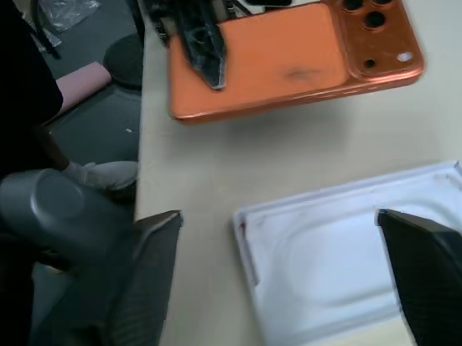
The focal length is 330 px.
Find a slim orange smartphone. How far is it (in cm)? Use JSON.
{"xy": [334, 48], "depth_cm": 17.7}
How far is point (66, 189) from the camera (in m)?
0.390
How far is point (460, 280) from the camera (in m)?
0.062
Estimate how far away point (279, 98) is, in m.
0.171
